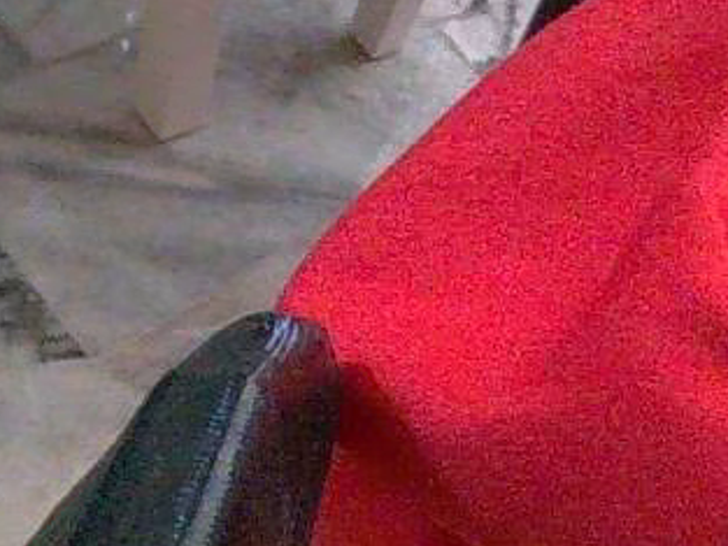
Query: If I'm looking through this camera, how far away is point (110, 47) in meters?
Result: 0.932
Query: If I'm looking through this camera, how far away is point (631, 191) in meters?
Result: 0.112
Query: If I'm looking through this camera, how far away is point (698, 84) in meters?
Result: 0.119
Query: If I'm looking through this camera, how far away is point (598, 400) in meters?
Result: 0.080
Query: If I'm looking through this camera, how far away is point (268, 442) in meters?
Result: 0.075
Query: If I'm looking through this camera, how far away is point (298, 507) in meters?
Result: 0.080
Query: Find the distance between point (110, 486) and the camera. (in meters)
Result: 0.070
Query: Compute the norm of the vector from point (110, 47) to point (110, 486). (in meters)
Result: 0.918
